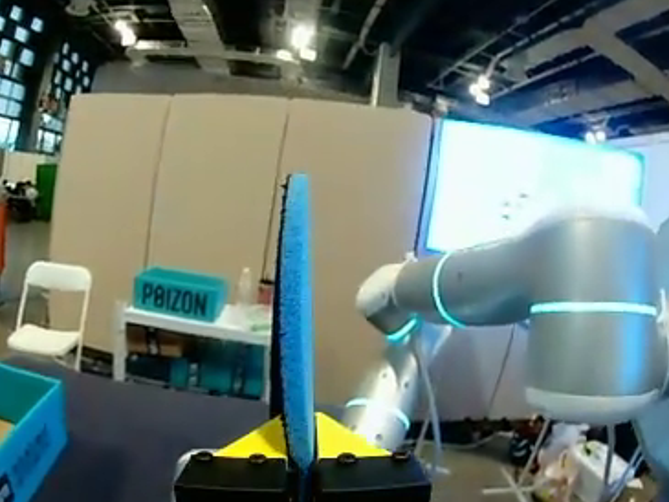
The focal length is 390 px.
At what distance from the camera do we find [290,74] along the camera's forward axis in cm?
670.5

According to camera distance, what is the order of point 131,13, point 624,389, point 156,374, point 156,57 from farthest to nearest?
point 156,57
point 131,13
point 156,374
point 624,389

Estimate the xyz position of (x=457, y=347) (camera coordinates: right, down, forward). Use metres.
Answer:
(0.763, 0.583, 2.253)

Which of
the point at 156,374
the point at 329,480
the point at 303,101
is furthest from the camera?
the point at 303,101

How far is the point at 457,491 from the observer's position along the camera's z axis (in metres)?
1.674

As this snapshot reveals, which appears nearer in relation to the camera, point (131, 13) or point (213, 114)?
point (213, 114)

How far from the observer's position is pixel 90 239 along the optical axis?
7.059ft

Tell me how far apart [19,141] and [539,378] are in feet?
27.919

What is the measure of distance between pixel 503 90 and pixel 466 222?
5833 millimetres

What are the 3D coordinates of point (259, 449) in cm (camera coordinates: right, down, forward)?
(-1.9, 5.3, 9.2)

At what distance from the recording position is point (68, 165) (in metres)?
2.101

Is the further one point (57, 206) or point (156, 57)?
point (156, 57)

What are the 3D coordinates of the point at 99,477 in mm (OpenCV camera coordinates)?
(-404, 395, 500)

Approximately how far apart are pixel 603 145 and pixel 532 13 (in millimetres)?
4379

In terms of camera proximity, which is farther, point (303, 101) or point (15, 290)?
point (15, 290)

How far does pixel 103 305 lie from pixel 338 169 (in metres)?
1.720

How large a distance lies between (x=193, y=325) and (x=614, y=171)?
2.002 meters

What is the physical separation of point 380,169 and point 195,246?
1.148 m

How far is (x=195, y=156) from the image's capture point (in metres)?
2.131

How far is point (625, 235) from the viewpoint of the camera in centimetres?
22.0

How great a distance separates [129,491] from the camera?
49.2cm

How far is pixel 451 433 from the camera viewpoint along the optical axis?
2.257m

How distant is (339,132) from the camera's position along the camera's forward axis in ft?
6.751
